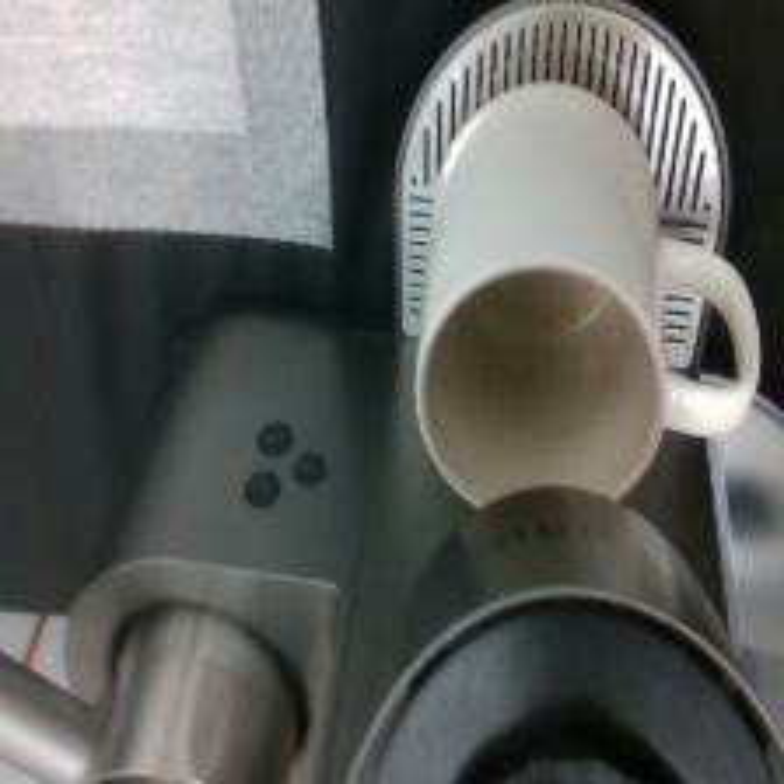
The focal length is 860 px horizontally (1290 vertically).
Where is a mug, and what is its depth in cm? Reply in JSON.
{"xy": [540, 362], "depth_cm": 40.4}
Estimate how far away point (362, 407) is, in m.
0.415
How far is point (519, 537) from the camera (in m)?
0.218
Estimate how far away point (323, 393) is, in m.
0.421
